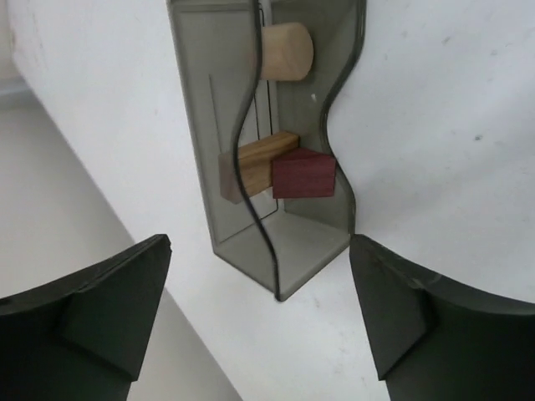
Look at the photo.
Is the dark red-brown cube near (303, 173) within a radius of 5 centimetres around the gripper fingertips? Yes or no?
no
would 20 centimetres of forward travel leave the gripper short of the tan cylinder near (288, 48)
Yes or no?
no
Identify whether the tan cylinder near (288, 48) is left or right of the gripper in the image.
The tan cylinder near (288, 48)? right.
